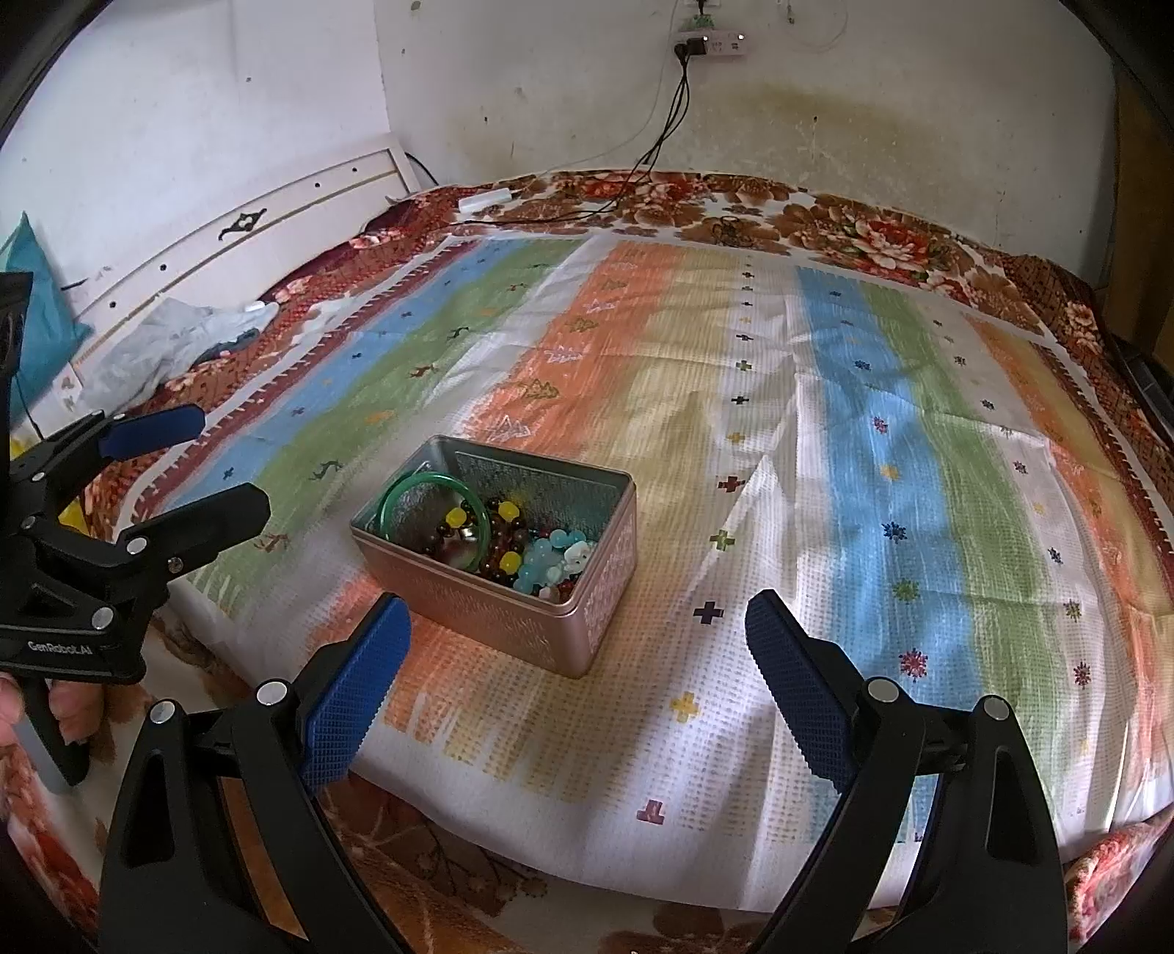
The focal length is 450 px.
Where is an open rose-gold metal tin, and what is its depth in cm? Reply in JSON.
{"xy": [513, 616], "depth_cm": 19.9}
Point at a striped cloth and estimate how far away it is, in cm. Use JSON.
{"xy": [843, 456], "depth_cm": 33.2}
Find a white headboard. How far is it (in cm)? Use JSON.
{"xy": [243, 243], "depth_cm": 71.6}
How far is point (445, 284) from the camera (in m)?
0.66
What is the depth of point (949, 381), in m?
0.41
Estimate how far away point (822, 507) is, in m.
0.30
